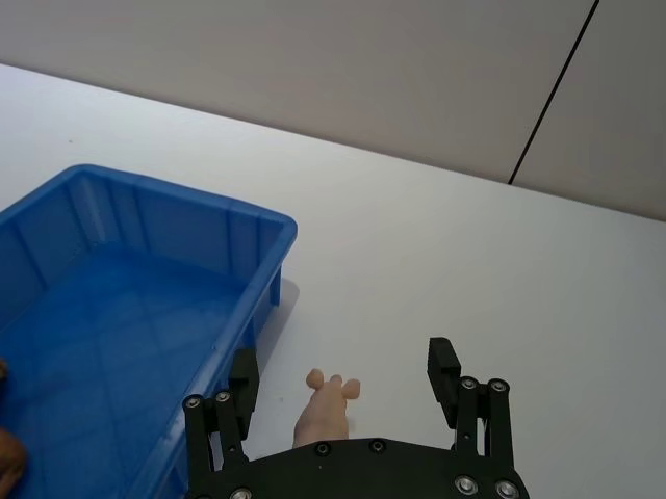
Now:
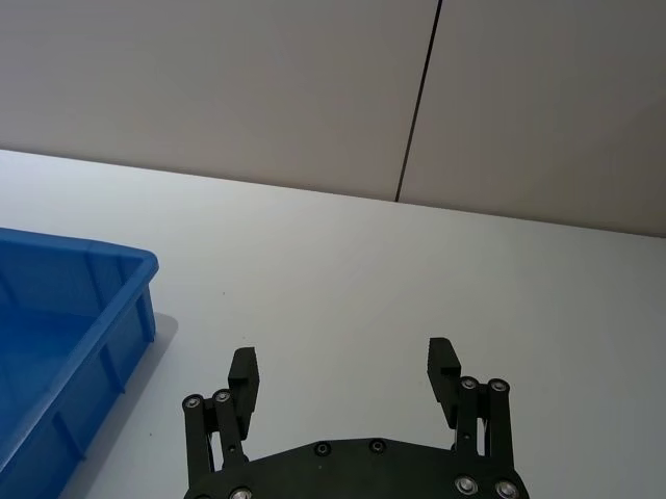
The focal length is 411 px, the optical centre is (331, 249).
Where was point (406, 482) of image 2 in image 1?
on the gripper
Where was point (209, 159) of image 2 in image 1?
[320, 120]
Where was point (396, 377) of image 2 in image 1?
[522, 379]
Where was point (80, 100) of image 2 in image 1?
[201, 48]
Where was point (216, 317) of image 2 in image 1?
[336, 288]
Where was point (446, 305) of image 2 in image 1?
[572, 307]
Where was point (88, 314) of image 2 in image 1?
[215, 269]
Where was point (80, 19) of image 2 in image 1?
out of view
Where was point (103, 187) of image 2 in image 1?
[217, 139]
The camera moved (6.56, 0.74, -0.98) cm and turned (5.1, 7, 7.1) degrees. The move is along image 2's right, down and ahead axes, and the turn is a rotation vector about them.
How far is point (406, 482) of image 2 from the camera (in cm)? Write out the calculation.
Same point in image 1: it moves with the camera, so can't triangulate
Depth ≈ 10.1 cm
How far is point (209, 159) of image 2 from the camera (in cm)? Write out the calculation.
Same point in image 1: (320, 120)
Lens distortion: small
Corrected for the turn = (320, 120) rotated by (-5.1, -7, -7.1) degrees = (257, 163)
Shift in x = 257 - 209 = 48 px
Pixels from centre = 257 - 331 = -74 px
Depth = (focal length * move right - pixels from centre * move ahead) / shift = (411 * 6.56 - (-74) * (-0.98)) / 48 = (2696.16 - 72.52) / 48 = 2623.64 / 48 = 54.7 cm
